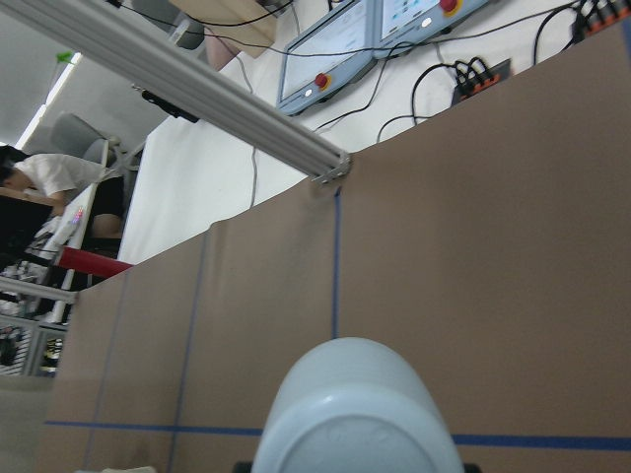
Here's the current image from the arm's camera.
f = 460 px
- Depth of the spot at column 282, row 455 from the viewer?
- 0.159 m
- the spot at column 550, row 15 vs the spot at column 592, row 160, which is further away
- The spot at column 550, row 15
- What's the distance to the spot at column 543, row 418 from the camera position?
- 0.410 m
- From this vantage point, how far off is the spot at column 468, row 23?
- 0.762 m
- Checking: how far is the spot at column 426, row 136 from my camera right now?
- 0.617 m
